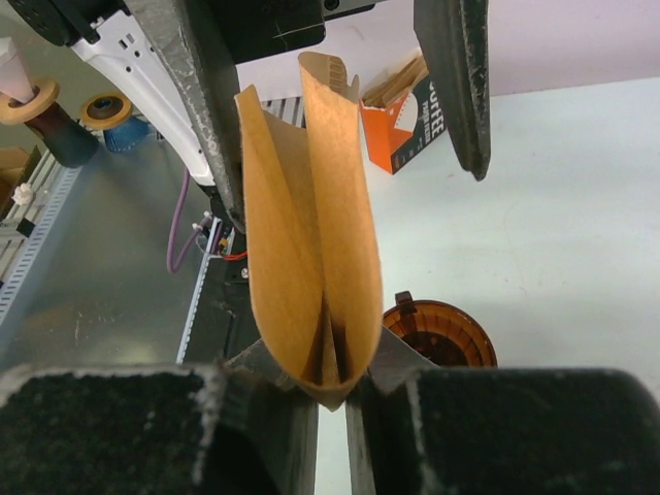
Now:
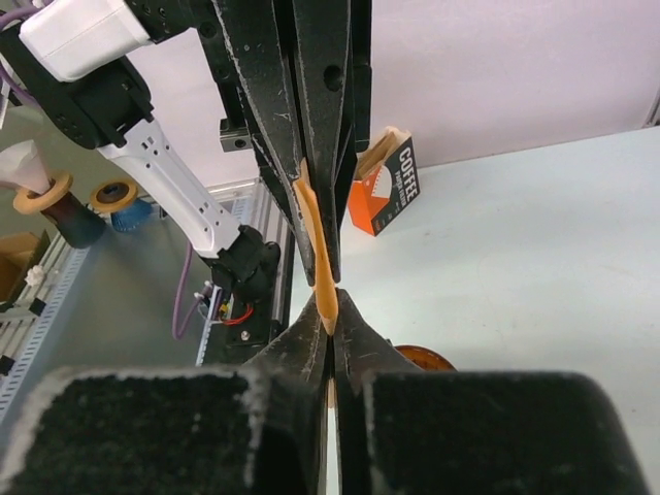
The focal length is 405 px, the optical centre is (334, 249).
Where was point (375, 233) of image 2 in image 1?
[394, 171]
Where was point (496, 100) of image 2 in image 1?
[546, 24]
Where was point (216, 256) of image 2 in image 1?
[212, 183]
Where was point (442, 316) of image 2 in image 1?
[461, 267]
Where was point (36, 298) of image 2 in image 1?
[24, 218]
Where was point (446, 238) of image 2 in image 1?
[471, 182]
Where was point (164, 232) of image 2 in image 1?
[162, 156]
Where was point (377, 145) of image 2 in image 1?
[406, 69]
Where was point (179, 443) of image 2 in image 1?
on the gripper
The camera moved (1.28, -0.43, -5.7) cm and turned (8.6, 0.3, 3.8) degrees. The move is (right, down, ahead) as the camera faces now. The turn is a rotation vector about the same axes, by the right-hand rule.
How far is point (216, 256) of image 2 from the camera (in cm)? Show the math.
Match in image 1: (212, 183)
Lens distortion: small
With the camera's turn undone = (212, 183) rotated by (-8.6, -0.3, -3.8) degrees = (209, 252)
Parallax in x = 209 - 216 = -7 px, too small to triangulate
Depth: about 56.5 cm
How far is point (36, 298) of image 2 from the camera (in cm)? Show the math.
Match in image 1: (24, 218)
Lens distortion: small
With the camera's turn undone = (24, 218) rotated by (-8.6, -0.3, -3.8) degrees = (20, 300)
Parallax in x = 20 - 36 = -16 px
Pixels from centre = 20 - 334 = -314 px
Depth = (focal length * move right - pixels from centre * move ahead) / parallax = (405 * 1.28 - (-314) * (-5.7)) / (-16) = (518.4 - 1789.8) / (-16) = -1271.4 / (-16) = 79.5 cm
